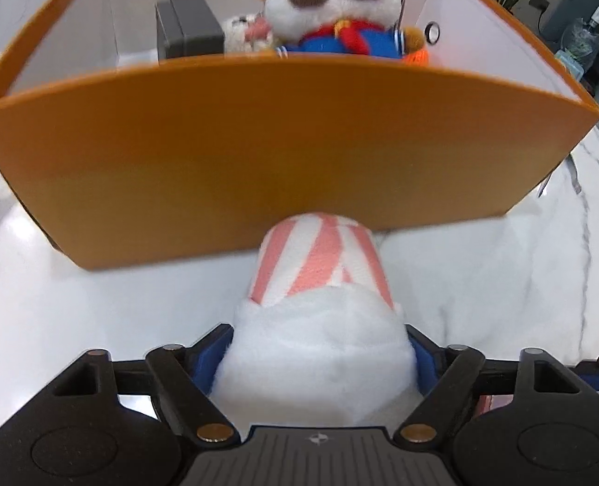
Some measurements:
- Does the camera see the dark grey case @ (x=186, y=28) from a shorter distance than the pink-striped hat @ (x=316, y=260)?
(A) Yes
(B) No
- (B) No
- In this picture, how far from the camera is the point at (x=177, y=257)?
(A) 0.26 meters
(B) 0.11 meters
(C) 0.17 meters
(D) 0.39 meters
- (C) 0.17 meters
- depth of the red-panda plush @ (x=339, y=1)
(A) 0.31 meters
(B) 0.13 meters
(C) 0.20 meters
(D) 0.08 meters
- (B) 0.13 meters
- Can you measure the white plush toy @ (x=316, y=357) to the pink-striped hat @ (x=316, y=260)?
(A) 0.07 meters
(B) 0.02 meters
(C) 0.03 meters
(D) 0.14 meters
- (C) 0.03 meters
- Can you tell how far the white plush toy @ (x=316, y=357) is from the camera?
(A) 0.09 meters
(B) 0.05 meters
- (A) 0.09 meters
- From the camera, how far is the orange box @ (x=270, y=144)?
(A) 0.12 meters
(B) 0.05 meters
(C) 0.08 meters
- (A) 0.12 meters
